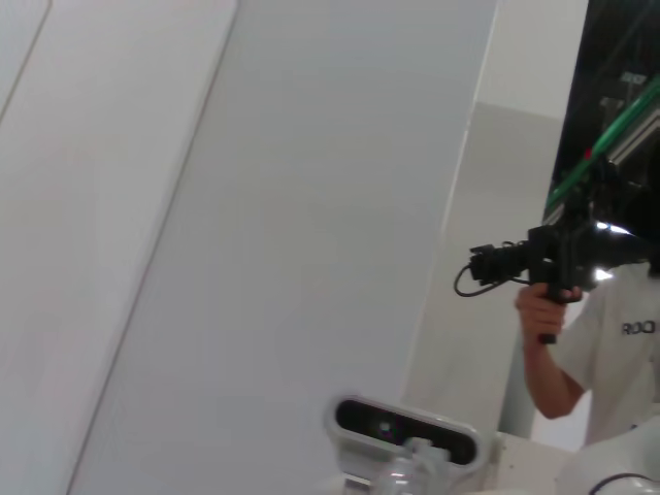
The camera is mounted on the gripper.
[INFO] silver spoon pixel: No silver spoon visible.
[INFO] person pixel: (603, 340)
